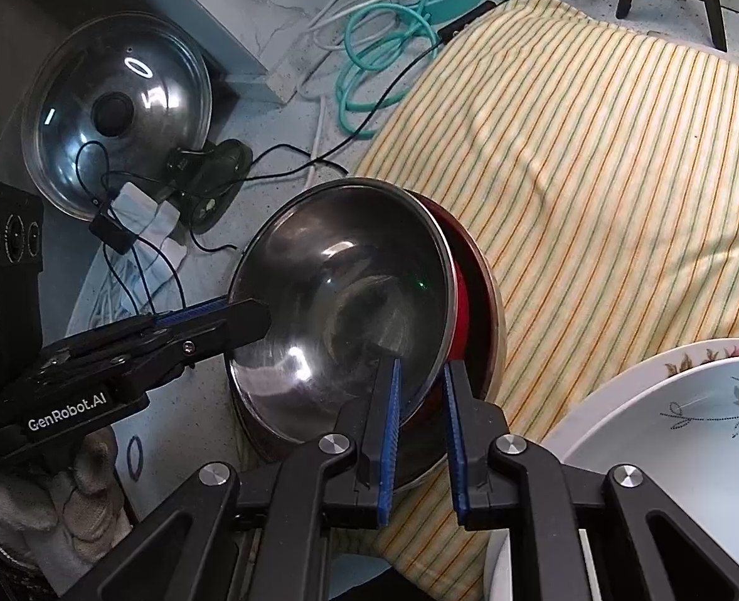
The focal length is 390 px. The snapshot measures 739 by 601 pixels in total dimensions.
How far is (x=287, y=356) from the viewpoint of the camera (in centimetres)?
18.3

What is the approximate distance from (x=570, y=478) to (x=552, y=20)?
35.0 cm

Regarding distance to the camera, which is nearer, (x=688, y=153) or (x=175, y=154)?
(x=688, y=153)

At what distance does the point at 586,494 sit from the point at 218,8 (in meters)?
0.51

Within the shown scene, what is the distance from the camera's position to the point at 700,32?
7.47 inches

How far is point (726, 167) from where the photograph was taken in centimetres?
14.3

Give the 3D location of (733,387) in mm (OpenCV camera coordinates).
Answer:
(136, 37, 96)

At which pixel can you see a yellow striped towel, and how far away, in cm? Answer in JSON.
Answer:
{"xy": [633, 157], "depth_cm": 17.8}

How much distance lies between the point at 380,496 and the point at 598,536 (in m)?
0.05

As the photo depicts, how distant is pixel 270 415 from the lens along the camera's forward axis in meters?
0.16

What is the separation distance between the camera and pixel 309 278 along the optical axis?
18.8 cm

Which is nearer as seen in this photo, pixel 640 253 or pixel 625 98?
pixel 640 253

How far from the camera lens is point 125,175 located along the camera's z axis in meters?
0.40

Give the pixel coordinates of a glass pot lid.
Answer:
(113, 113)

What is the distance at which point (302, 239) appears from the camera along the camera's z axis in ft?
0.59

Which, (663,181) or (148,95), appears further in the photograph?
(148,95)

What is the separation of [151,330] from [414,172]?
19.8cm

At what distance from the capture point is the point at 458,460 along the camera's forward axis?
0.249 ft

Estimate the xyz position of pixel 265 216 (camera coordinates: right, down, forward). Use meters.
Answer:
(-0.109, -0.085, 0.385)

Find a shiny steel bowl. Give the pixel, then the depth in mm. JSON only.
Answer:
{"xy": [339, 283], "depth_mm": 187}
